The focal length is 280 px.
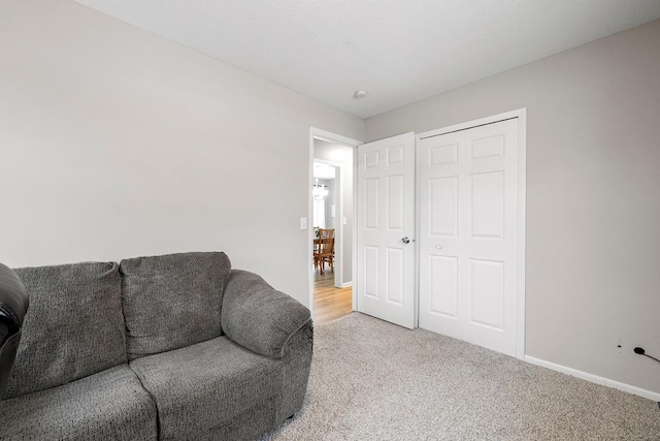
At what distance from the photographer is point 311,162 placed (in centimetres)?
299

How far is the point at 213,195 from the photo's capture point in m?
2.30

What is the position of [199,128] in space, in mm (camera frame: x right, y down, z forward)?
(-1023, -720, 2230)

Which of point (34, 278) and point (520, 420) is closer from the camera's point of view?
point (34, 278)

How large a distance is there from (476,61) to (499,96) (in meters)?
0.41

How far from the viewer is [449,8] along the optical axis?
1729mm

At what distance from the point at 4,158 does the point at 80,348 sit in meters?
1.11

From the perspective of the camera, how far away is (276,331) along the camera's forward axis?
149cm

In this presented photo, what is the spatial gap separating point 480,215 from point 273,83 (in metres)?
2.28

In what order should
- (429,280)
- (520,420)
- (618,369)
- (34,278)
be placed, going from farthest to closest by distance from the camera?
(429,280), (618,369), (520,420), (34,278)

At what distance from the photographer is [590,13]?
1.76 metres

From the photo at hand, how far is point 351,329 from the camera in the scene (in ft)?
9.75

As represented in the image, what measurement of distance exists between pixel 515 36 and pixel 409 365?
2.53m

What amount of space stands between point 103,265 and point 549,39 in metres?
3.25

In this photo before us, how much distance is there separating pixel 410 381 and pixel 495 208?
1.61 meters

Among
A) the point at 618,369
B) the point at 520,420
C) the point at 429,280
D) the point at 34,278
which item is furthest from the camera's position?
the point at 429,280

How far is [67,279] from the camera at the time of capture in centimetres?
144

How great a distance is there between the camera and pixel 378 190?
3.30 metres

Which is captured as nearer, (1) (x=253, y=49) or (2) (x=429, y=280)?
(1) (x=253, y=49)

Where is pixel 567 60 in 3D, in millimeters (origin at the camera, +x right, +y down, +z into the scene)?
(1799, -1210, 2152)

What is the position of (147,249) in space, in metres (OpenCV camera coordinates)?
(-1.27, 0.20, 1.98)

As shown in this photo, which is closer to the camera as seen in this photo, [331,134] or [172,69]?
[172,69]

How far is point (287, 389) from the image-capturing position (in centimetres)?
152
